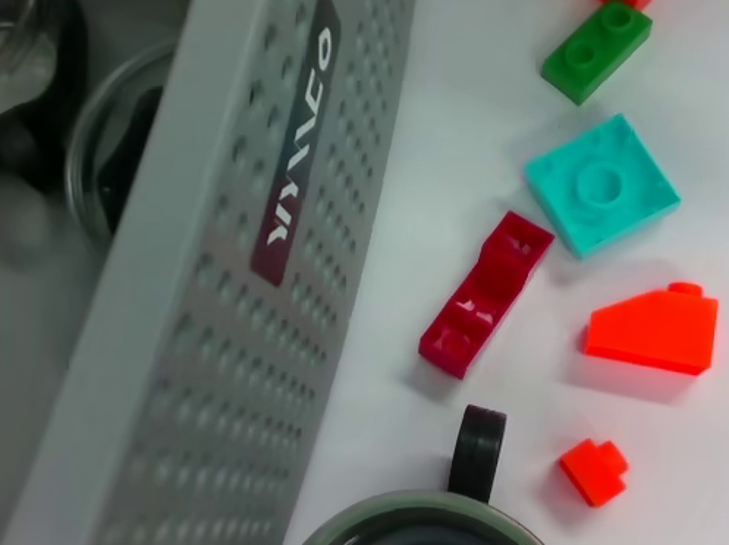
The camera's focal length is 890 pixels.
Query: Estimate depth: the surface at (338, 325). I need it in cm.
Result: ~23.9 cm
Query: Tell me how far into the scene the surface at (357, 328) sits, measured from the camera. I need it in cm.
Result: ~26.7 cm
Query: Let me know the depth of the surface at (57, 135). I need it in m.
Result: ~0.279 m
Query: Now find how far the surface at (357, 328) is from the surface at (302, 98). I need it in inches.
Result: ~4.3 in
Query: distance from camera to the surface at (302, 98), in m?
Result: ~0.170 m
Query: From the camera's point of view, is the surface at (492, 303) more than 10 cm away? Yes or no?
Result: yes
